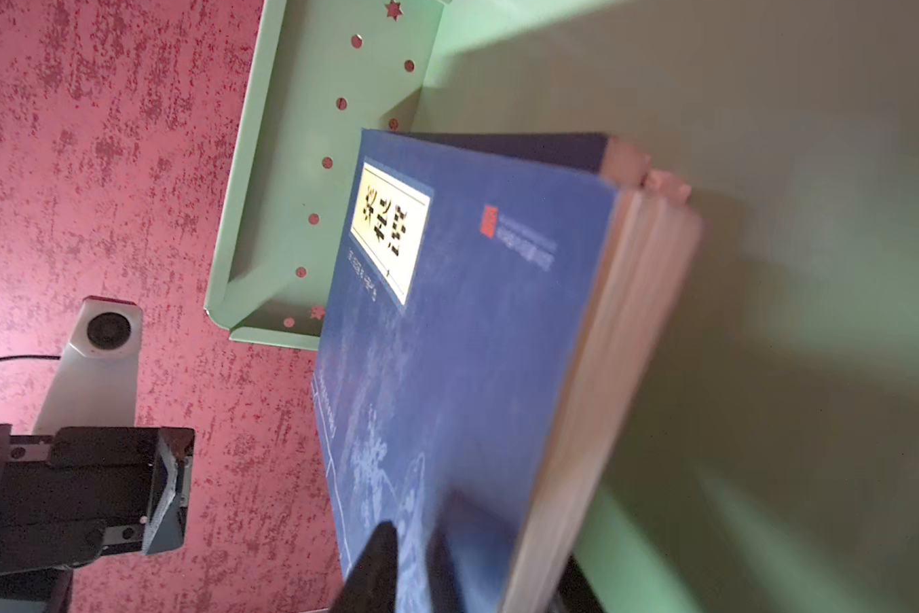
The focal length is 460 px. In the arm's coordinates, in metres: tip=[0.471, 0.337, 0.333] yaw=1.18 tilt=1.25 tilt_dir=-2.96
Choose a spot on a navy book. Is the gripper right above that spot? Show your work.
Navy book: at (511, 255)
Going straight down, the gripper lands at: (450, 549)
Gap right in the picture ≈ 0.039 m
Gap up in the picture ≈ 0.042 m
Picture right, in the arm's axes = (cos(yaw), sin(yaw)) = (cos(1.18), sin(1.18)) = (0.381, 0.925)
Picture up, in the arm's axes = (-sin(yaw), cos(yaw)) = (-0.925, 0.381)
Move = gap right × picture right + gap up × picture up = 0.039 × (0.381, 0.925) + 0.042 × (-0.925, 0.381) = (-0.024, 0.052) m
New position = tip + move = (0.471, 0.337) + (-0.024, 0.052) = (0.447, 0.389) m
Length of the move = √((-0.024)² + 0.052²) = 0.057 m
Lined up (within 0.02 m)? 0.057 ≥ 0.02, so no
